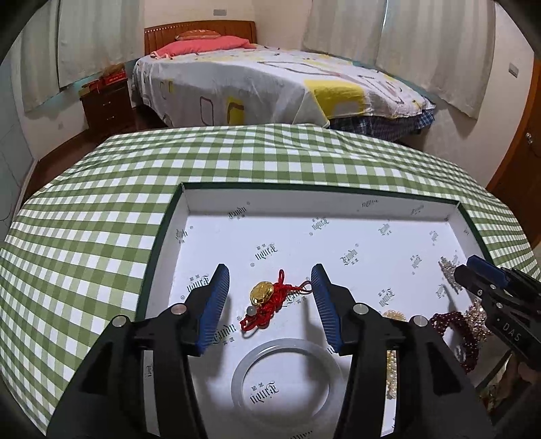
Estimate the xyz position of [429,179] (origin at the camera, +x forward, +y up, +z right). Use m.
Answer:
(0.259, 0.062, 0.253)

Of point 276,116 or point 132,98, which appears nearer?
point 276,116

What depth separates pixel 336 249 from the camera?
17.3 cm

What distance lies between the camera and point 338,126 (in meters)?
0.446

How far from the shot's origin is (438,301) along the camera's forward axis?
138 mm

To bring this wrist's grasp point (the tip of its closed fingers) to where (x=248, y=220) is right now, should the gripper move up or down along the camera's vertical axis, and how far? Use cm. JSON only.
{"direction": "up", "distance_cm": 3.3}

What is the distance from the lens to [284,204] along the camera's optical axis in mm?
185

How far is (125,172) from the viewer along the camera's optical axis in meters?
0.224

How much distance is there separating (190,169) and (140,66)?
6.035ft

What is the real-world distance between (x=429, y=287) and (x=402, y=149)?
35.3 centimetres

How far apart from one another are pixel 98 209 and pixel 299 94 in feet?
1.263

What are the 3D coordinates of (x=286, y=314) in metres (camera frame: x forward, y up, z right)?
(0.134, -0.067, 0.011)

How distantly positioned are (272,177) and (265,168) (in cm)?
1.6

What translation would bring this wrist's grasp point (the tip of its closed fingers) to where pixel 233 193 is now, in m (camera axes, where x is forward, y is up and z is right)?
(0.044, 0.056, -0.032)

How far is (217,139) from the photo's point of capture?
0.903ft

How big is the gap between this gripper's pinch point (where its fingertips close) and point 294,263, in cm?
3.6

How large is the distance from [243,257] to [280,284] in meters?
0.038

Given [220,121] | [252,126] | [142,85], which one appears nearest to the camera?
[252,126]

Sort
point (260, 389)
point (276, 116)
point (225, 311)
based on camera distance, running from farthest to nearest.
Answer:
1. point (276, 116)
2. point (225, 311)
3. point (260, 389)

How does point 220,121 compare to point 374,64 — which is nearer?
point 220,121

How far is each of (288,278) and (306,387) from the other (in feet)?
0.271

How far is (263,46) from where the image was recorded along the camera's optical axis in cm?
187.7

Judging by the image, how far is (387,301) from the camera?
14.2 cm

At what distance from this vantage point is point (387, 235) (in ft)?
0.612

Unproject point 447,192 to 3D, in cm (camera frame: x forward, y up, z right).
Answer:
(25.1, 4.1, 29.1)

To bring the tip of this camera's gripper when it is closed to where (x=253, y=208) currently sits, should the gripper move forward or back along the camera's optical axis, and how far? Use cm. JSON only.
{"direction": "forward", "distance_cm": 5.7}

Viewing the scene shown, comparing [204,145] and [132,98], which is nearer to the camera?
[204,145]
